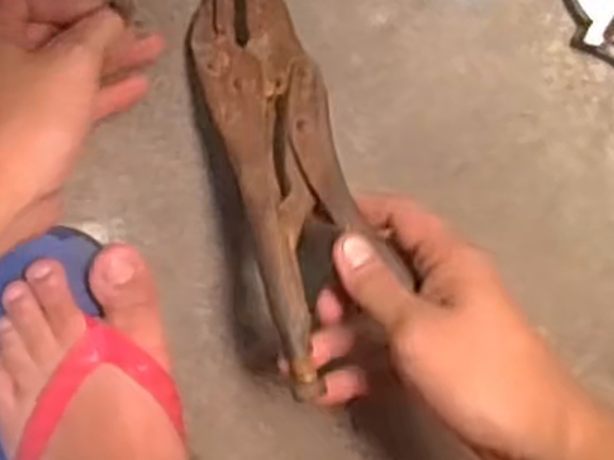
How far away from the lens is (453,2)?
57.4 centimetres

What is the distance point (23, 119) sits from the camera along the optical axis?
0.43 metres

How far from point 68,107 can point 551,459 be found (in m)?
0.26

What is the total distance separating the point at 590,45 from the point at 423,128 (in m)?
0.10

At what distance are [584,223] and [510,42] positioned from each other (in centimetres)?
11.7

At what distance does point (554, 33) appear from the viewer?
587 mm

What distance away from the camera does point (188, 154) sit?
0.58 m

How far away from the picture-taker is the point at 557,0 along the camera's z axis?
1.911 feet

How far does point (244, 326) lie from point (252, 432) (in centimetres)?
6.8

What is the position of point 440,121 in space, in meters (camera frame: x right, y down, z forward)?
(0.075, -0.064, 0.588)

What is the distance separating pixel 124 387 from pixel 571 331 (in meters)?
0.28

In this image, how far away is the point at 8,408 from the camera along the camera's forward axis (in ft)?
1.84

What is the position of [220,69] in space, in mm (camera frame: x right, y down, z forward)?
(-48, -87, 539)

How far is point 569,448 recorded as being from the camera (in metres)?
0.44

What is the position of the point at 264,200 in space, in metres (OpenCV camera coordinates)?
(-0.023, -0.016, 0.522)

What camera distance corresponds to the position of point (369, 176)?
0.59m

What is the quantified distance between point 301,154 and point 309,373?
112mm

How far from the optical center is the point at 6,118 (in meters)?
0.43
